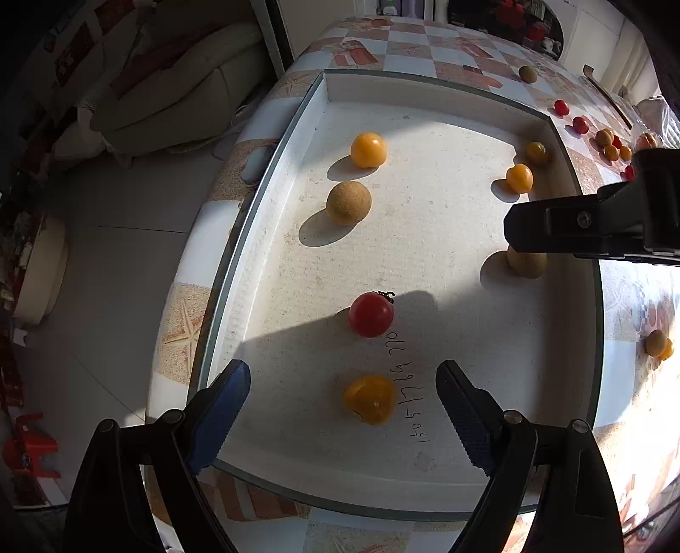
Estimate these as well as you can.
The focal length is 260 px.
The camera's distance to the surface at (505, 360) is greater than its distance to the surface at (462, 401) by 45 mm.
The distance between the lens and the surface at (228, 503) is 116 mm.
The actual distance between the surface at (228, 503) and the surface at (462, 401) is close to 157 mm.
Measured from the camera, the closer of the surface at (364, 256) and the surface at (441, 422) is the surface at (441, 422).
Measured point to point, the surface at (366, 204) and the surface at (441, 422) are 125 mm apart.
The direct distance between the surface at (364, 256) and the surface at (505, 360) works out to 103 mm.
